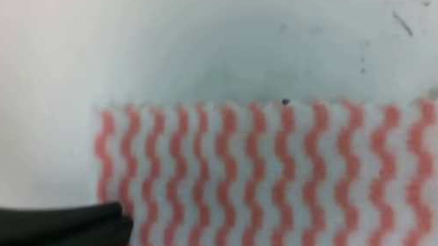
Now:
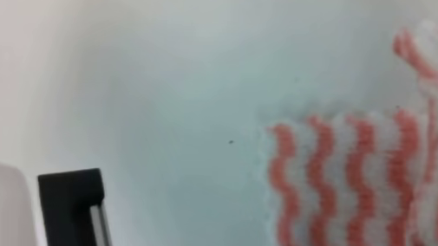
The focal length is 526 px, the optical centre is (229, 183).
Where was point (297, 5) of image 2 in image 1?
[107, 37]
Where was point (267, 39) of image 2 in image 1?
[90, 61]
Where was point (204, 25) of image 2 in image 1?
[46, 56]
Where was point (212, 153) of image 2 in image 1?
[57, 147]
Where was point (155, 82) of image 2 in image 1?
[13, 100]
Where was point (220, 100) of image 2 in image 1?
[61, 107]
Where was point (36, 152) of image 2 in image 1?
out of view
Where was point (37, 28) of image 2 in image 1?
out of view
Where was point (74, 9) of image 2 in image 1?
out of view
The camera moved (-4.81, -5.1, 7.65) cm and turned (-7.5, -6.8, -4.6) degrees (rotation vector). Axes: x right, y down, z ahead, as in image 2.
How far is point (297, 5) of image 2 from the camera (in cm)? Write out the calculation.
Same point in image 1: (107, 37)
Lens distortion: small
With the camera's turn undone = (107, 37) rotated by (7.5, 6.8, 4.6) degrees = (182, -44)
Disparity in x = 182 - 297 = -115 px
Pixels from centre = 182 - 229 = -47 px
Depth = (focal length * move right - pixels from centre * move ahead) / disparity = (526 * (-4.81) - (-47) * 7.65) / (-115) = (-2530.06 - (-359.55)) / (-115) = -2170.51 / (-115) = 18.9 cm
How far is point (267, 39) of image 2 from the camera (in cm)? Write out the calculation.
Same point in image 1: (90, 61)
Lens distortion: small
With the camera's turn undone = (90, 61) rotated by (7.5, 6.8, 4.6) degrees = (164, -19)
Disparity in x = 164 - 267 = -103 px
Pixels from centre = 164 - 229 = -65 px
Depth = (focal length * move right - pixels from centre * move ahead) / disparity = (526 * (-4.81) - (-65) * 7.65) / (-103) = (-2530.06 - (-497.25)) / (-103) = -2032.81 / (-103) = 19.7 cm
